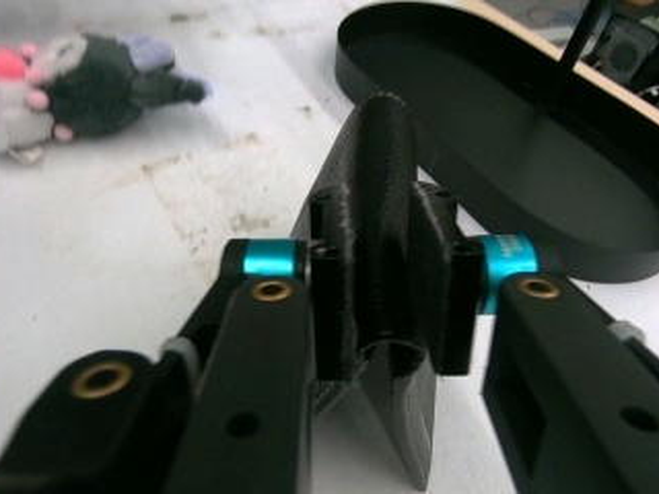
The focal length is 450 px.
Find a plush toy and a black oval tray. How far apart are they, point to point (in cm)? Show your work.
Plush toy: pixel (66, 89), depth ≈ 24.4 cm
Black oval tray: pixel (563, 169), depth ≈ 31.1 cm
Offset in the image plane ≈ 30.7 cm
Depth offset = 31.1 − 24.4 = 6.7 cm
Straight-line distance = √(offset in the image plane² + depth offset²) = √(30.7² + 6.7²) = 31.4 cm
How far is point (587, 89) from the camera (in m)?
0.33
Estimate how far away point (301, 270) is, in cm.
8.8
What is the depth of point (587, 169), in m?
0.31
